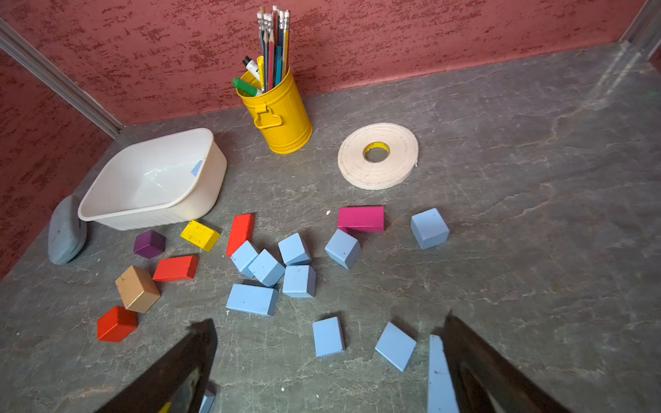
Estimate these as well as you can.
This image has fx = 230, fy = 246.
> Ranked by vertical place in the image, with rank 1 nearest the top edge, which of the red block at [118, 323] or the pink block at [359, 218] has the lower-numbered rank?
The pink block.
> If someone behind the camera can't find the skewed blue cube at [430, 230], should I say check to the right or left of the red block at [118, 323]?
Right.
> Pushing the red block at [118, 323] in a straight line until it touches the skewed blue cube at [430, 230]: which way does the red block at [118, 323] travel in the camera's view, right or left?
Right.
